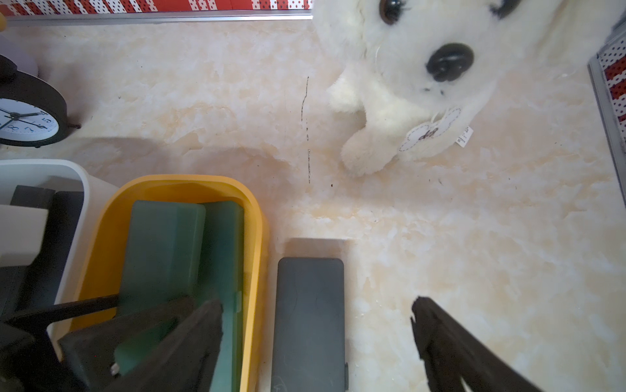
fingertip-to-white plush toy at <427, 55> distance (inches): 5.0
